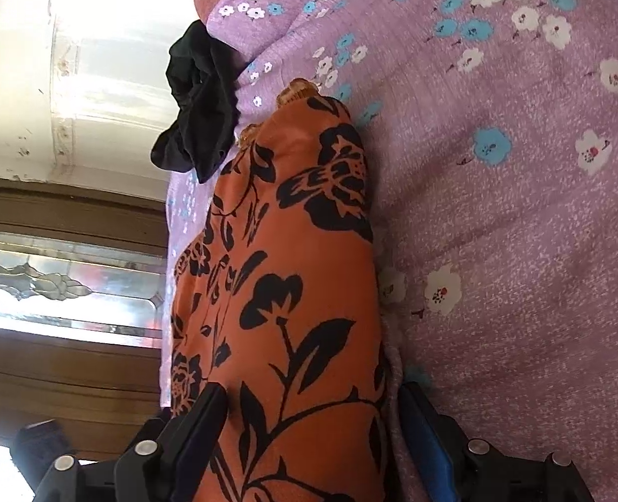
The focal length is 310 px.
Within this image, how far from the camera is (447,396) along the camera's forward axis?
0.09 meters

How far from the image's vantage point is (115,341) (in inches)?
33.10

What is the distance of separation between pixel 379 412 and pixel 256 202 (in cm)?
12.4

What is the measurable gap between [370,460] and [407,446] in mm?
16

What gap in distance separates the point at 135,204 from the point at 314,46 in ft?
3.39

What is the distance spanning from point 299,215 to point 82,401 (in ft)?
3.29

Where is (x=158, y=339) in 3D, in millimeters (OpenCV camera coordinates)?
(-525, 289, 935)

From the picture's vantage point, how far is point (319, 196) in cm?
13.4

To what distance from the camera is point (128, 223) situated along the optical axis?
1.02 m

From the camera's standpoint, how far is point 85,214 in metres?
0.92

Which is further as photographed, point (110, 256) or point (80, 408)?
point (110, 256)

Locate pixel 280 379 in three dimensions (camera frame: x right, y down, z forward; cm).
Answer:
(-1.0, 4.3, 9.6)

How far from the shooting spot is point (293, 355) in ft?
0.32

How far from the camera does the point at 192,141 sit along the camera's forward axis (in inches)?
18.29

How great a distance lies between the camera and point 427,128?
131 millimetres

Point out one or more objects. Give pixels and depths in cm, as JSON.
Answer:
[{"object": "crumpled black garment", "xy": [199, 118], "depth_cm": 45.4}, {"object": "bedspread", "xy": [552, 251], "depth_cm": 7.5}]

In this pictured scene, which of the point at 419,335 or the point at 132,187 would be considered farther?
the point at 132,187

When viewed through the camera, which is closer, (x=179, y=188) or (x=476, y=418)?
(x=476, y=418)
